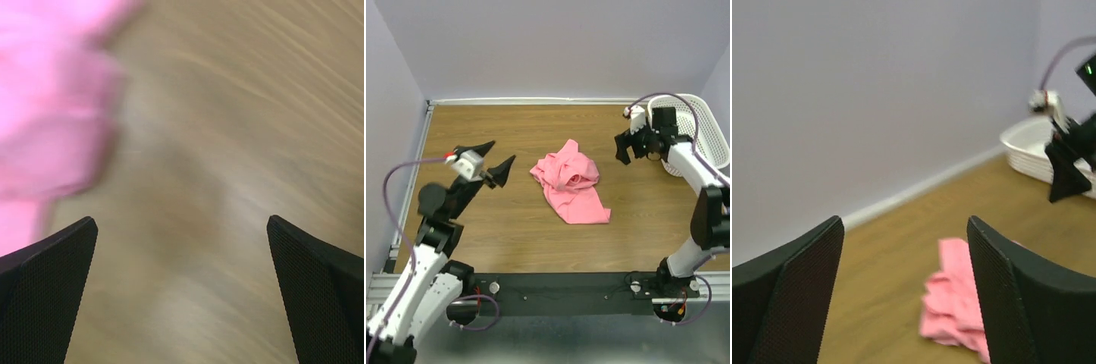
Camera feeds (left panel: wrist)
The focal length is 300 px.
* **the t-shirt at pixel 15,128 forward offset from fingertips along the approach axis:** 0.129 meters
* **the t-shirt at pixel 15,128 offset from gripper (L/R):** left: 0.152 meters
